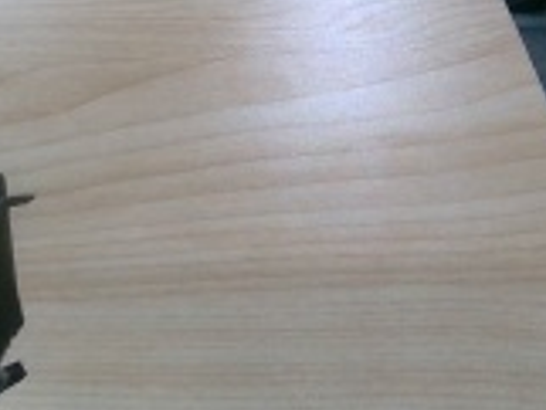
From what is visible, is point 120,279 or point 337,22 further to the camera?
point 337,22

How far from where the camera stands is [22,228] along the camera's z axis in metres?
0.170

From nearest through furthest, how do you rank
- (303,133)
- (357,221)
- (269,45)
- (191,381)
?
1. (191,381)
2. (357,221)
3. (303,133)
4. (269,45)

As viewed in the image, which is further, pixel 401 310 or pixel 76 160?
pixel 76 160

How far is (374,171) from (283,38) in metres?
0.062

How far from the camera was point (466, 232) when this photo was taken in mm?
164

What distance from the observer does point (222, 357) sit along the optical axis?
0.145m

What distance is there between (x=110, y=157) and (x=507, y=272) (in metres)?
0.099

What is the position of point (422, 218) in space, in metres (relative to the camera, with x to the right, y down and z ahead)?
(0.033, 0.003, 0.167)

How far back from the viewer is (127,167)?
0.183 meters

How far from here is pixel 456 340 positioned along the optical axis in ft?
0.478

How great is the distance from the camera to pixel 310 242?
0.164m

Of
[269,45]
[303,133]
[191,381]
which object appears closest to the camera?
[191,381]

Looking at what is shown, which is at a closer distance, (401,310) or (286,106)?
(401,310)

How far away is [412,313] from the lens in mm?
151

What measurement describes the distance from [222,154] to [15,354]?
6.9 centimetres

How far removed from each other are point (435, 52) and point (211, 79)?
0.065 m

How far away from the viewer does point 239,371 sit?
14.3 cm

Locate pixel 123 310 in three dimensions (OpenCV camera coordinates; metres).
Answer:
(-0.031, 0.022, 0.153)

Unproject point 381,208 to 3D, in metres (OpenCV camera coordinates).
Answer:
(0.025, 0.001, 0.170)

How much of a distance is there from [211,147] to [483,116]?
0.231 feet

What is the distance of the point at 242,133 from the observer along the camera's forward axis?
190 mm

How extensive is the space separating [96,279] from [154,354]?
0.024 m
